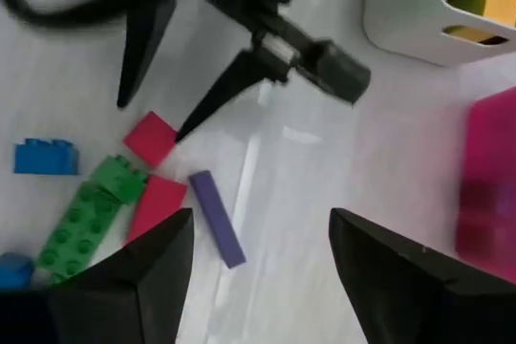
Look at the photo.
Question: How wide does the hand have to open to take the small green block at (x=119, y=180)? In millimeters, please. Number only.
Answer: 22

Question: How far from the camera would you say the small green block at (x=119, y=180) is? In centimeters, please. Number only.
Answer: 21.1

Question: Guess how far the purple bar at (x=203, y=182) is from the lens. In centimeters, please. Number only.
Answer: 23.7

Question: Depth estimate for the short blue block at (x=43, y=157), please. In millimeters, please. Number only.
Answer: 199

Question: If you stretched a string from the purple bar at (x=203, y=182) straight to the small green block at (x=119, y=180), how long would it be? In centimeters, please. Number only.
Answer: 6.1

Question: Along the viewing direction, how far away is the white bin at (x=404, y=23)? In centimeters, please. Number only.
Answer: 24.8

